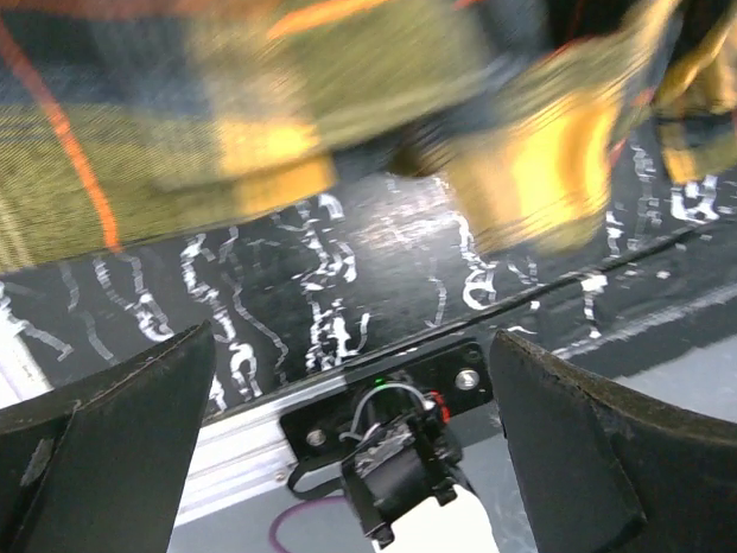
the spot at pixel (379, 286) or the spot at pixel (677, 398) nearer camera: The spot at pixel (379, 286).
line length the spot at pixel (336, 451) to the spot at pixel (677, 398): 0.357 metres.
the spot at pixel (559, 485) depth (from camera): 0.099 metres.
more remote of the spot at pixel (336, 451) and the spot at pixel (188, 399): The spot at pixel (336, 451).
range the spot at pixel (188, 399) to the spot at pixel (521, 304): 0.358 metres.
